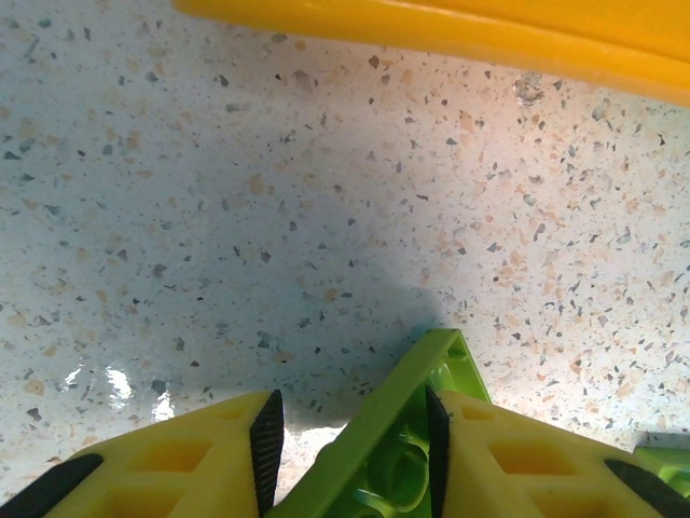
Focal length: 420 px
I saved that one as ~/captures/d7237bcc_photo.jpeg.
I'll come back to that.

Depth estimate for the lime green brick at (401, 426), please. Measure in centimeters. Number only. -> 8.8
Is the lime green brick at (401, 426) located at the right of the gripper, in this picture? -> Yes
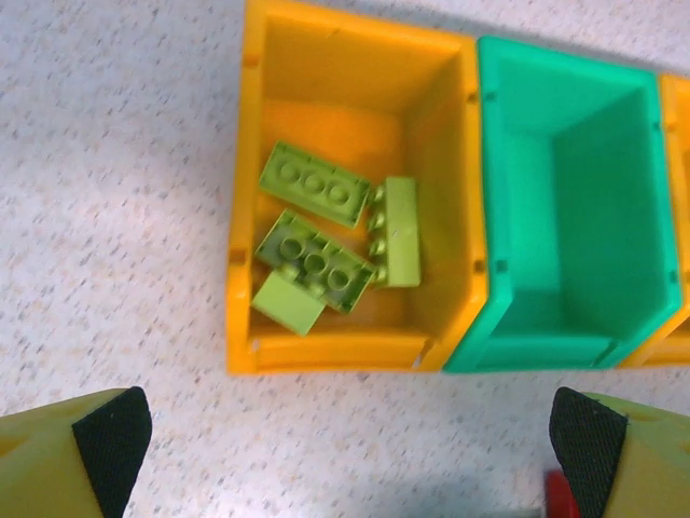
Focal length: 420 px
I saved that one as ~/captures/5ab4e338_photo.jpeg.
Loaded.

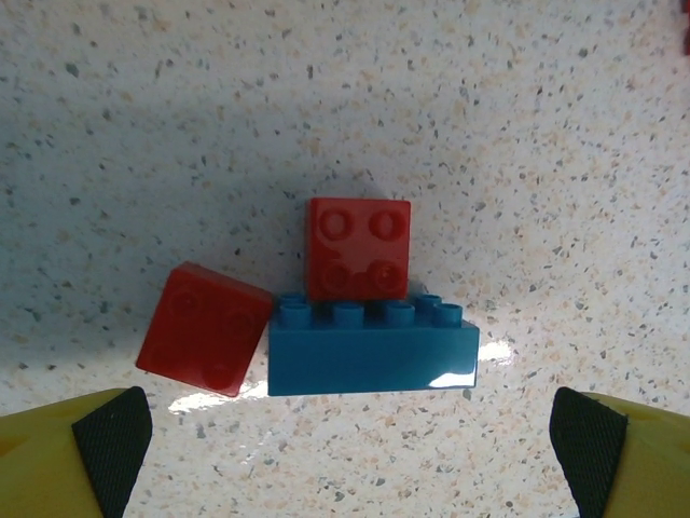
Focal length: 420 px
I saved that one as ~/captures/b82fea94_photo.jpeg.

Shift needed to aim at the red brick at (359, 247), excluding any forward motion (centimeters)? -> right by 0.2, up by 1.7
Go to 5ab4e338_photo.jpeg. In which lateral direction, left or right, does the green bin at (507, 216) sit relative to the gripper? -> right
